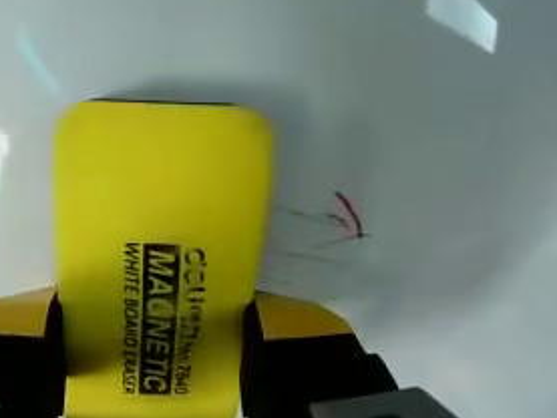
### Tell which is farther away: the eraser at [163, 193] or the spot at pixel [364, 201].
The spot at pixel [364, 201] is the farther one.

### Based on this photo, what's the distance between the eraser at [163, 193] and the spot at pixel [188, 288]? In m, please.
I'd say 0.022 m.

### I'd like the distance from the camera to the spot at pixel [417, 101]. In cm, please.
The spot at pixel [417, 101] sits about 13.3 cm away.

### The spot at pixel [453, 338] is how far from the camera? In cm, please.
16.7 cm.

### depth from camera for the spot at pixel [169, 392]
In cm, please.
Roughly 9.7 cm from the viewpoint.

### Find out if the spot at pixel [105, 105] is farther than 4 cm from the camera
yes

